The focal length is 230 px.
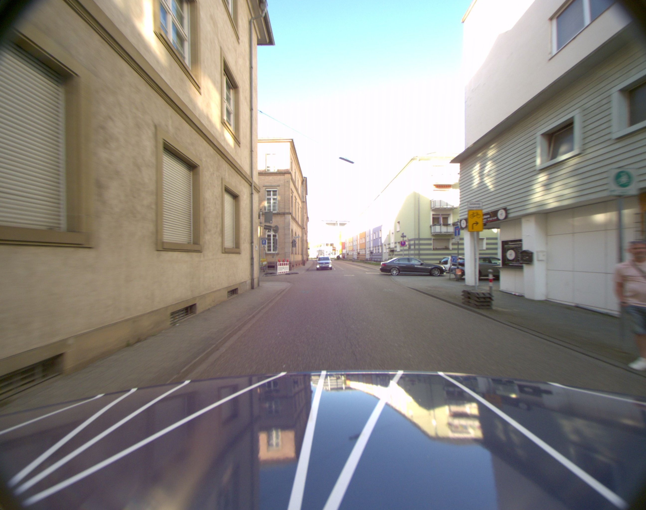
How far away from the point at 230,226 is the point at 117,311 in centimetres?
525

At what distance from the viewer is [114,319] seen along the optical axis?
3.51 m

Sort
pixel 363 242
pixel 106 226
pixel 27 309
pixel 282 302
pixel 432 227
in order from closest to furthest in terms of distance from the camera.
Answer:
pixel 27 309
pixel 106 226
pixel 282 302
pixel 432 227
pixel 363 242

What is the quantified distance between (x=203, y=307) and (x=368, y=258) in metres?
40.6

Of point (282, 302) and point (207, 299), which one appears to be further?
point (282, 302)

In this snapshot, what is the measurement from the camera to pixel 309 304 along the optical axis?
25.3 feet

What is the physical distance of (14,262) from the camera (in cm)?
237

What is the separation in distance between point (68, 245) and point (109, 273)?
67cm

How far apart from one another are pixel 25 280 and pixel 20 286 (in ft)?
0.26

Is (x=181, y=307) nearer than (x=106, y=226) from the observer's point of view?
No

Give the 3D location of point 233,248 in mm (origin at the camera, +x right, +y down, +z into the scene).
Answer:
(-3454, -326, 8593)

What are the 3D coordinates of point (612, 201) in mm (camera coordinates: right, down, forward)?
(4357, -840, 3427)

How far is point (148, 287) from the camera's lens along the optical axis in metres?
4.21

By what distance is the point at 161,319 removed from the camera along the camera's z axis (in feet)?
14.7

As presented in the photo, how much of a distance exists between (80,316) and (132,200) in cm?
194

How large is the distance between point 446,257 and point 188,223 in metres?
25.9

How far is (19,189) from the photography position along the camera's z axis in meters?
2.55

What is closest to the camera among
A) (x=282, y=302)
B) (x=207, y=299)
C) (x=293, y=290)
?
(x=207, y=299)

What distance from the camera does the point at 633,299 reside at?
2.98 meters

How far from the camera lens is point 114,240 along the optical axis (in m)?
3.53

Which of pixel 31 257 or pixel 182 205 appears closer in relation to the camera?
pixel 31 257

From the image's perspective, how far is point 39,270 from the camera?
2.59m

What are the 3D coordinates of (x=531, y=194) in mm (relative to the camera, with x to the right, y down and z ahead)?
(6858, -2093, 7498)
